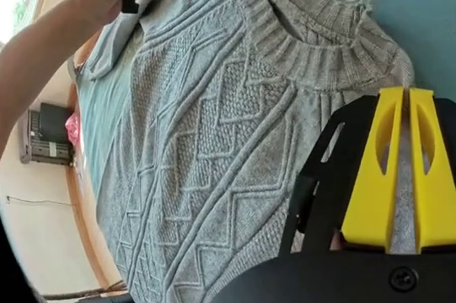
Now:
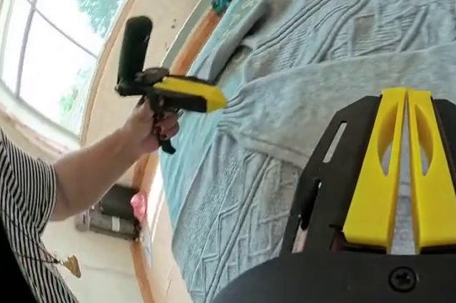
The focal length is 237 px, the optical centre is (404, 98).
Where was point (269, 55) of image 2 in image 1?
[152, 58]
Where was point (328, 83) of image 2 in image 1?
[191, 142]
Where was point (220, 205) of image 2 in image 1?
[126, 204]
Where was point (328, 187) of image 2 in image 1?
on the gripper
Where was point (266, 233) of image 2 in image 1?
[161, 250]
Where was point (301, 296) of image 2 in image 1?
on the gripper
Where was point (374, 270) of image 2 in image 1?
on the gripper
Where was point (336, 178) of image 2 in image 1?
on the gripper
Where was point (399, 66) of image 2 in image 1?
[249, 160]
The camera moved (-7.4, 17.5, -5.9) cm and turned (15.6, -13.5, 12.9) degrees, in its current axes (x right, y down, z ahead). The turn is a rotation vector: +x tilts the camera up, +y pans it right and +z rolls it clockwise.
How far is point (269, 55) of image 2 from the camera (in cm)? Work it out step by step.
In image 1: (152, 58)
Lens distortion: too large to triangulate
Depth by eye ≈ 37.1 cm
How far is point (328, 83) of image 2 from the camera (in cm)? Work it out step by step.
In image 1: (191, 142)
Lens distortion: too large to triangulate
Depth by eye ≈ 28.3 cm
